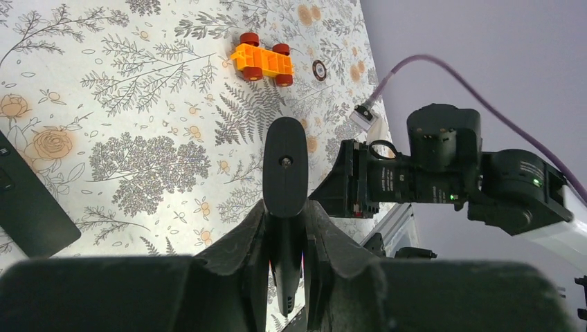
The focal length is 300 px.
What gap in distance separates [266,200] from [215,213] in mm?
307

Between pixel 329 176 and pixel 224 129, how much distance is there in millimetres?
155

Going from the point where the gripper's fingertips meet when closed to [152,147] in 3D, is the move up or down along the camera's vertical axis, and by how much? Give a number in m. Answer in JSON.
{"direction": "up", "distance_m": 0.043}

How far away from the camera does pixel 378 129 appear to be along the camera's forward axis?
0.423 m

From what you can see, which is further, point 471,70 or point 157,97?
point 471,70

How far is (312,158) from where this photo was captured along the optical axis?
539 mm

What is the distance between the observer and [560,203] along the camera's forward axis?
1.008ft

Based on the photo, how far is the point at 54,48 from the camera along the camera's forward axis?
10.69 inches

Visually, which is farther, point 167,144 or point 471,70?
point 471,70

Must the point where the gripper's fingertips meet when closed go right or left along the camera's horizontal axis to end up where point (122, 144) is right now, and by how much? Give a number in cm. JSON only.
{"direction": "left", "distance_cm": 17.8}

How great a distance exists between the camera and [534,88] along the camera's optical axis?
0.597m

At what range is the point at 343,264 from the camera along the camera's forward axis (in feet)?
0.235

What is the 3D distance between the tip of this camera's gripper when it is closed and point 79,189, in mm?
239

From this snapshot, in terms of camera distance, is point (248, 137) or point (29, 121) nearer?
point (29, 121)

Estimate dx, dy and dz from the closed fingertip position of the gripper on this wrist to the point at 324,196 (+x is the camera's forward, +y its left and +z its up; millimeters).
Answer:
(258, -43, -19)

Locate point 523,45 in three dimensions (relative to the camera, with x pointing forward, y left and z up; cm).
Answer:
(58.6, -45.6, 24.6)

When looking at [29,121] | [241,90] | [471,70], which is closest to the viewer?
[29,121]

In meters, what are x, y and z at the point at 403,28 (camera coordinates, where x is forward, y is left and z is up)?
(0.708, -0.260, 0.339)

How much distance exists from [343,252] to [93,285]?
6.1 centimetres

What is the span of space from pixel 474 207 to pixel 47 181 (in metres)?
0.423

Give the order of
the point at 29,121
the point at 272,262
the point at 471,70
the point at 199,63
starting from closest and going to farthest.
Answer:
the point at 272,262 < the point at 29,121 < the point at 199,63 < the point at 471,70

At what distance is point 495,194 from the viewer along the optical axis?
1.031ft

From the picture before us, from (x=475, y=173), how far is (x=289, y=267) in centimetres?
28.7

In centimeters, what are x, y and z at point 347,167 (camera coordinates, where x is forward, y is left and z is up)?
(38.5, -6.7, 0.2)

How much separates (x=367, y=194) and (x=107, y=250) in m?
0.293

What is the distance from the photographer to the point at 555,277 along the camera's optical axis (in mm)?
686

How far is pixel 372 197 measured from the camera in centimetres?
38.8
